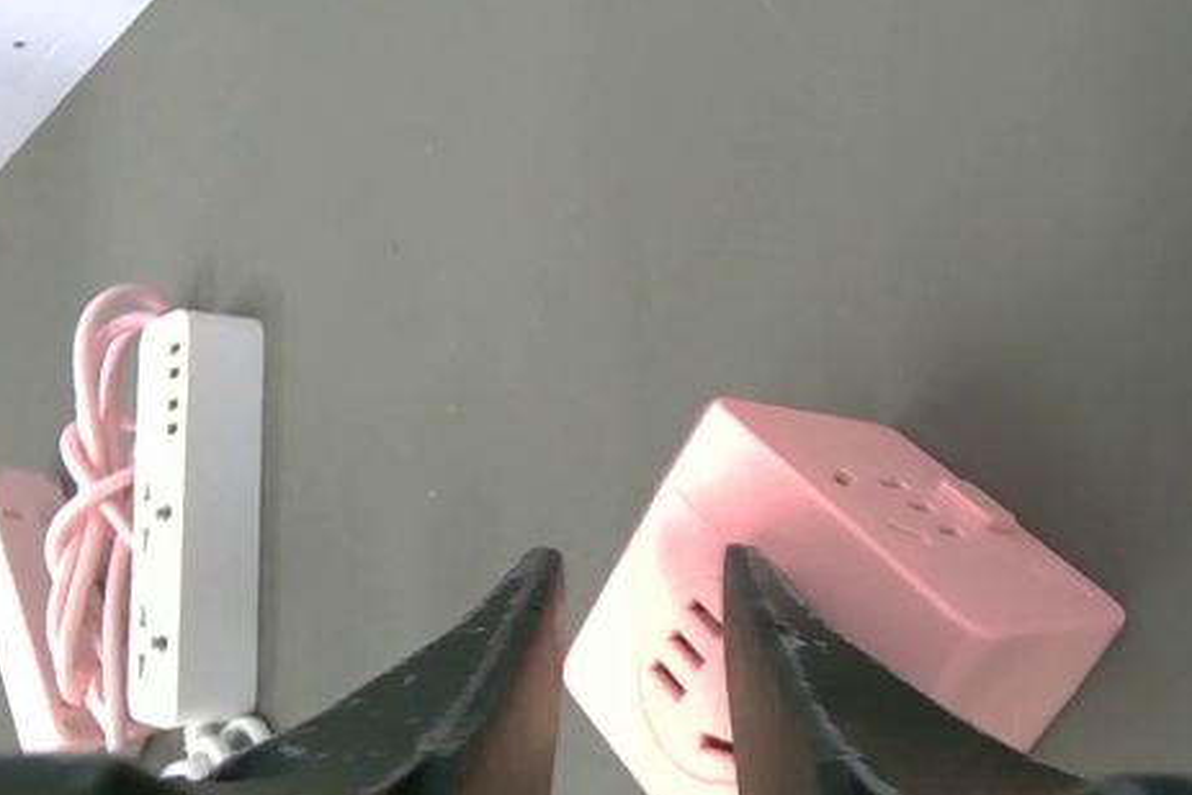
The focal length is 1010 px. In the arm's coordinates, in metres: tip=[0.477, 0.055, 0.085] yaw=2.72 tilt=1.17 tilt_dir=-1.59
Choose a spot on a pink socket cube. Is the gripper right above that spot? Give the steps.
Pink socket cube: pixel (915, 564)
Going straight down, the gripper lands at: (700, 570)
Error right in the image ~ 0.035 m
Error up in the image ~ 0.000 m
Image right, in the arm's axes = (cos(yaw), sin(yaw)) = (cos(2.72), sin(2.72)) = (-0.912, 0.409)
Image up, in the arm's axes = (-sin(yaw), cos(yaw)) = (-0.409, -0.912)
Move = error right * image right + error up * image up = 0.035 * (-0.912, 0.409) + 0.000 * (-0.409, -0.912) = (-0.032, 0.014) m
New position = tip + move = (0.477, 0.055) + (-0.032, 0.014) = (0.445, 0.069) m
Distance to move = sqrt((-0.032)**2 + 0.014**2) = 0.035 m
Lined up (within 0.02 m)? 0.035 >= 0.02, so no
